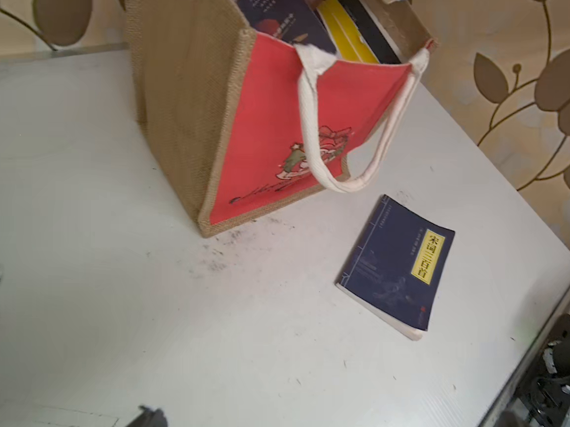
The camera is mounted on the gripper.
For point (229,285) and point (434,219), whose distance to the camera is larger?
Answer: point (434,219)
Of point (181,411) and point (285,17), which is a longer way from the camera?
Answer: point (285,17)
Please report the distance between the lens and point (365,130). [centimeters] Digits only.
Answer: 40.4
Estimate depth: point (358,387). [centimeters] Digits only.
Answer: 36.3
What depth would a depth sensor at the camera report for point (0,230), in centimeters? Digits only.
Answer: 38.4
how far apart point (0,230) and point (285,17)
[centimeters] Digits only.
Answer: 36.6
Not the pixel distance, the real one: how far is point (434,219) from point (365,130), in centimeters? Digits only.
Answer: 22.4
